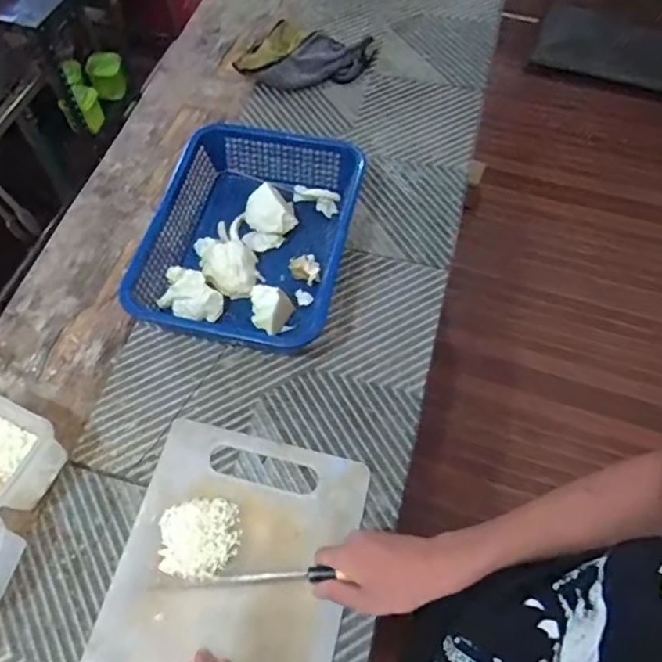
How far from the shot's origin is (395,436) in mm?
687

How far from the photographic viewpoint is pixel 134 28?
6.137 ft

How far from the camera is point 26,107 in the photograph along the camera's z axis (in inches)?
53.98

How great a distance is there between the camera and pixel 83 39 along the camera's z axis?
5.295ft

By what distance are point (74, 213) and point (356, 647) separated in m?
0.716

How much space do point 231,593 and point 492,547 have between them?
0.275 metres

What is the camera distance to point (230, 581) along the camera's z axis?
0.591m

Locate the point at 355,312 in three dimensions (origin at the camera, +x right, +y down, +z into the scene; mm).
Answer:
(33, -25, 774)

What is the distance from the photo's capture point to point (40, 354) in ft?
2.406

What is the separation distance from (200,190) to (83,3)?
1141 mm

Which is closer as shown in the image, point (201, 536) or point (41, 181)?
point (201, 536)

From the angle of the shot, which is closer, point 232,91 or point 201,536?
point 201,536

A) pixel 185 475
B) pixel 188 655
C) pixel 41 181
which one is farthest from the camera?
pixel 41 181

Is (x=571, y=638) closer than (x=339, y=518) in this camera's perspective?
Yes

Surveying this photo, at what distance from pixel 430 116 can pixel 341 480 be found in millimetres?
646

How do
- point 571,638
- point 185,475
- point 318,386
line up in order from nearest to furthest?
point 571,638 → point 185,475 → point 318,386

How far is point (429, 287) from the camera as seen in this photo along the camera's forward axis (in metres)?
0.802

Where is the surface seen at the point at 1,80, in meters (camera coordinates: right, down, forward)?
(-0.780, -0.594, 1.279)

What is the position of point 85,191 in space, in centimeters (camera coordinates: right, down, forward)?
(-39.0, -22.2, 86.5)

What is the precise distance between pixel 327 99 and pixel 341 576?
30.01 inches

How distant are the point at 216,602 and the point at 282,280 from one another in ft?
1.345

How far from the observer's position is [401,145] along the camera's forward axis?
0.935m

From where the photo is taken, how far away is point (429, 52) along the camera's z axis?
1.011m
